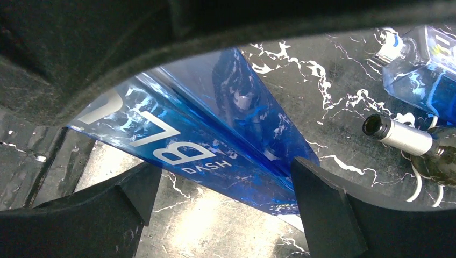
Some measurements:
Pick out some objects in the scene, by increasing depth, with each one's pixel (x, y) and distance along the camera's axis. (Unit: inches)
- clear blue bottle: [419, 70]; 9.4 in
- dark glass wine bottle: [433, 152]; 10.2 in
- white cable: [418, 190]; 11.3 in

